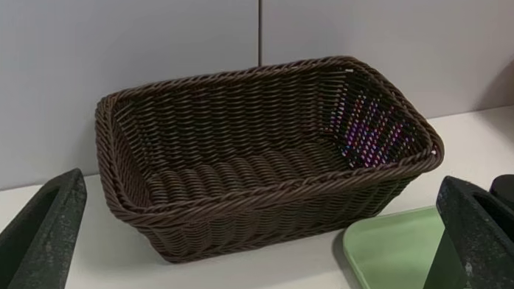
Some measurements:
<question>What does the dark brown basket located at (265,153) measure lengthwise (inches)?</question>
<answer>11.6 inches</answer>
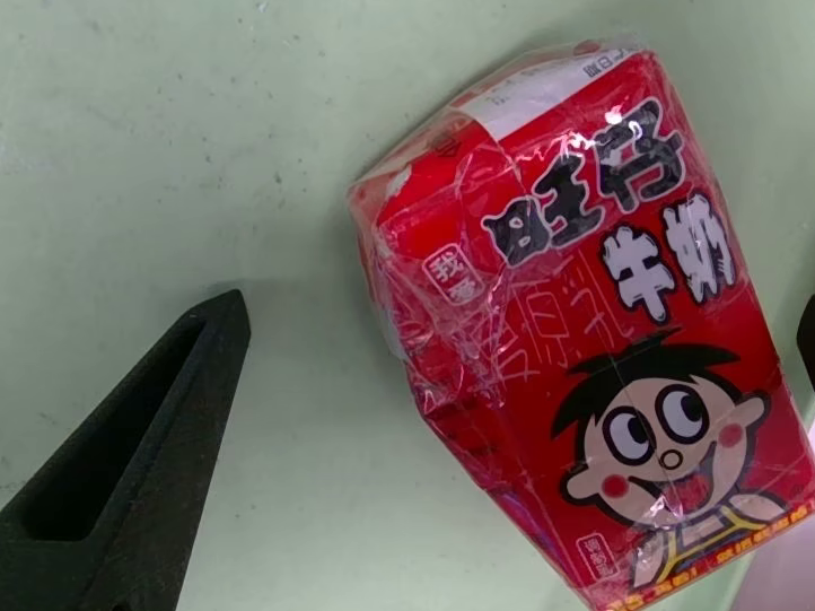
<question>What does the small red snack packet located at (564,294) measure lengthwise (inches)?</question>
<answer>3.6 inches</answer>
